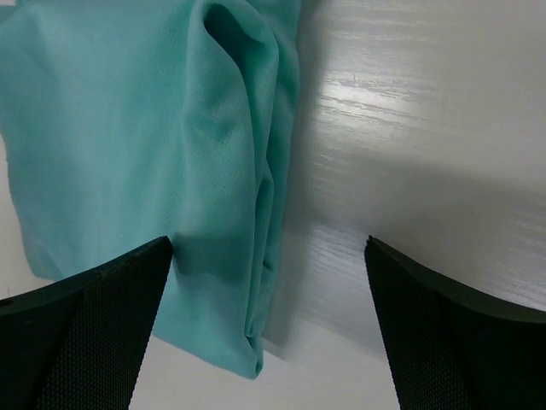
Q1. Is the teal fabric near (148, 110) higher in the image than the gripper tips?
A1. Yes

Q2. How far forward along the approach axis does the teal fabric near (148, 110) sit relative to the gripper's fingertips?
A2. 4.2 centimeters

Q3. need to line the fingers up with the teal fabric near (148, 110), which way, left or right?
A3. Left

